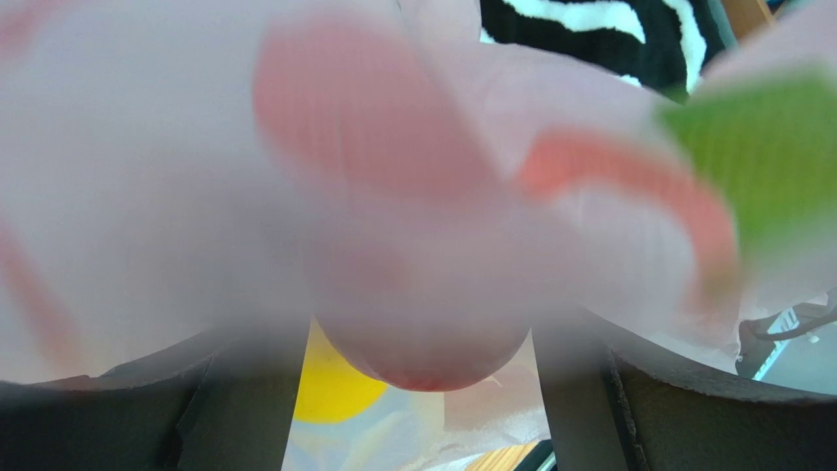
Query: From the jaws, how far left or right is the round red apple near (433,368) in mm? A rough figure will do. Number only. Positive means right.
Result: +4
